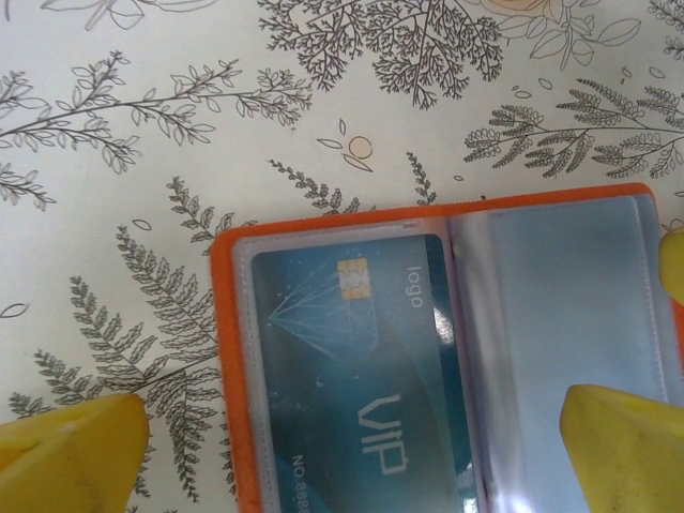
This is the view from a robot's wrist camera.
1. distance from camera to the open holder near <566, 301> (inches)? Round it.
It's roughly 5 in from the lens.
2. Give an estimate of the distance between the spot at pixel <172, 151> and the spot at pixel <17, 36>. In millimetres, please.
The distance is about 51 mm.
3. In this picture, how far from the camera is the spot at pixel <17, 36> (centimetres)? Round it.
Close to 12 cm.
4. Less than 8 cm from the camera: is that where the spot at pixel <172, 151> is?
Nope.
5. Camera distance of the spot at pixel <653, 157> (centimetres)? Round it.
15 cm or so.
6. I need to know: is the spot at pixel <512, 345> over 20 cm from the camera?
Nope.
